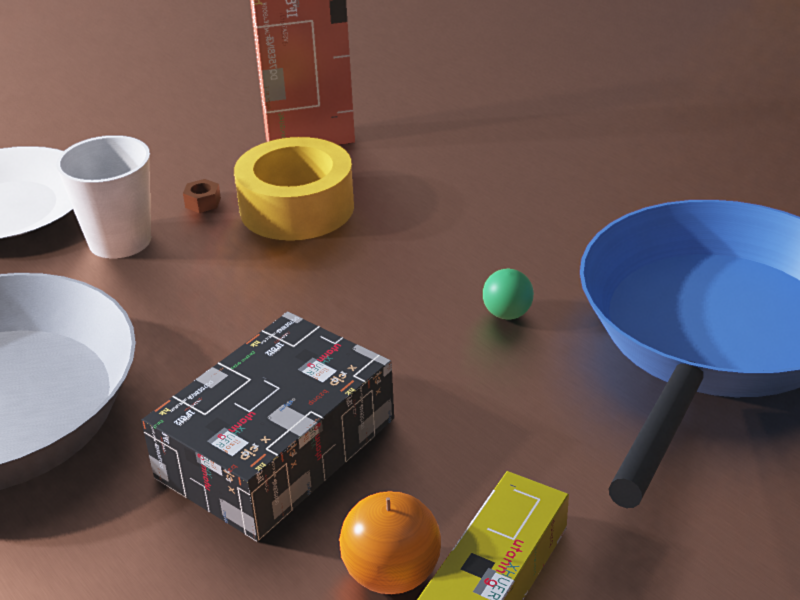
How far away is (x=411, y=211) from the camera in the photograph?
1.14 m

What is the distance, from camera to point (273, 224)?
110.2 centimetres

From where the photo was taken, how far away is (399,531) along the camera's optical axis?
740 mm

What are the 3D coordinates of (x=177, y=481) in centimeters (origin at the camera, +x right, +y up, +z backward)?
(-15.9, -13.0, -84.2)

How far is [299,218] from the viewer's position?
1.10 m

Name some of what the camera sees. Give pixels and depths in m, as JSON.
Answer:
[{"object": "nut", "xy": [201, 195], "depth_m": 1.147}, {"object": "pan", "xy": [696, 310], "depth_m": 0.997}]

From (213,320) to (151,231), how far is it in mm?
162

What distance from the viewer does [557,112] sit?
1.29 metres

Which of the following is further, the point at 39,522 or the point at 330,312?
the point at 330,312

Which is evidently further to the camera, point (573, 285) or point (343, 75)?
point (343, 75)

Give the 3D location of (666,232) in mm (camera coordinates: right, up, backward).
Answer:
(239, 60, -1057)

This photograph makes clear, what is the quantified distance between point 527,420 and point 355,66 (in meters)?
0.64

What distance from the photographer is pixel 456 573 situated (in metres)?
0.74

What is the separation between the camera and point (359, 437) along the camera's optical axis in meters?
0.87

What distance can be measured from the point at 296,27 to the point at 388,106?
0.19 meters

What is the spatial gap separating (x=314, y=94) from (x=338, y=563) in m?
0.57

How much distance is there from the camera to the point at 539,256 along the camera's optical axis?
42.34 inches

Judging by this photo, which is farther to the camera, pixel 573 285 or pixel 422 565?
pixel 573 285
